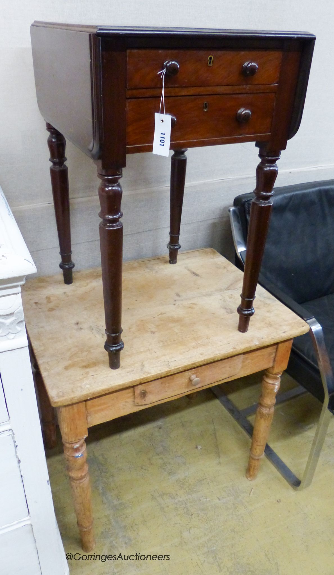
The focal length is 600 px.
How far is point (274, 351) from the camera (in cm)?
147.8
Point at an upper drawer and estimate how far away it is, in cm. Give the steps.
Position in the image: (201, 69)
Endpoints: (126, 70), (280, 65)
Size in pixels = sqrt((280 - 126)^2 + (70 - 65)^2) = 154 px
Actual size ≈ 28.0 cm
Depth = focal length * actual size / size in pixels = 600 * 28.0 / 154 = 109.1 cm
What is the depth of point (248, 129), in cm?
118.4
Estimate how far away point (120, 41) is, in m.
0.994
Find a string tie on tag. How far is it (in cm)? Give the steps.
Position in the image: (162, 92)
Endpoints: (161, 122), (164, 68)
Size in pixels = sqrt((164 - 161)^2 + (122 - 68)^2) = 54 px
Actual size ≈ 9.6 cm
Depth = focal length * actual size / size in pixels = 600 * 9.6 / 54 = 106.7 cm
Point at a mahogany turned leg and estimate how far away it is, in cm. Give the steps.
Position in the image: (112, 260)
Endpoints: (110, 171), (113, 367)
Size in pixels = sqrt((113 - 110)^2 + (367 - 171)^2) = 196 px
Actual size ≈ 37.7 cm
Depth = focal length * actual size / size in pixels = 600 * 37.7 / 196 = 115.4 cm
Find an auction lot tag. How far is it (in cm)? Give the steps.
Position in the image: (162, 134)
Endpoints: (161, 155), (162, 114)
Size in pixels = sqrt((162 - 161)^2 + (155 - 114)^2) = 41 px
Actual size ≈ 7.6 cm
Depth = focal length * actual size / size in pixels = 600 * 7.6 / 41 = 111.2 cm
